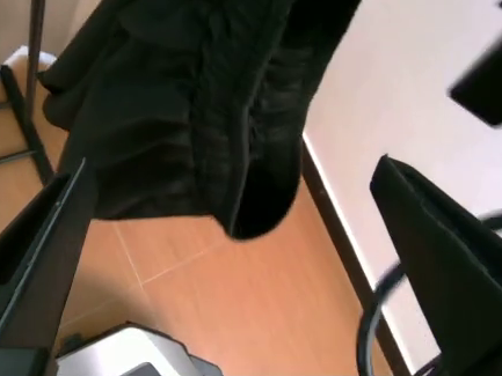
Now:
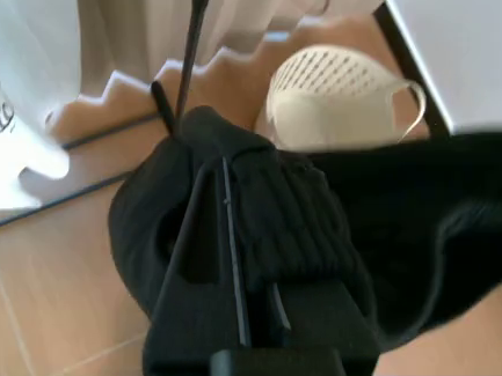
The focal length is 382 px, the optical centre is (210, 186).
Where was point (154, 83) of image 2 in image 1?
[4, 70]
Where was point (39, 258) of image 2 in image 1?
out of view
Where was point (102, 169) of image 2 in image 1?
out of view
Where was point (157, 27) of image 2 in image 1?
out of view
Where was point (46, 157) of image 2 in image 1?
out of view
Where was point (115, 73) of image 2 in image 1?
out of view
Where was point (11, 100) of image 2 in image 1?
out of view
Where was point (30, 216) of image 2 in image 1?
out of view
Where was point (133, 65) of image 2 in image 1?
out of view
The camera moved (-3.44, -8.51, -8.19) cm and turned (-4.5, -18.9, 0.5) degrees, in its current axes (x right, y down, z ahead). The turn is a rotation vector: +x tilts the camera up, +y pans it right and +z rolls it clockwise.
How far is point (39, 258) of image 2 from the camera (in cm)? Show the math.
In image 1: out of view, so can't triangulate
Depth: about 122.6 cm
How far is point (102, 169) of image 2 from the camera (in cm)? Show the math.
In image 1: out of view, so can't triangulate
Depth: about 130.5 cm
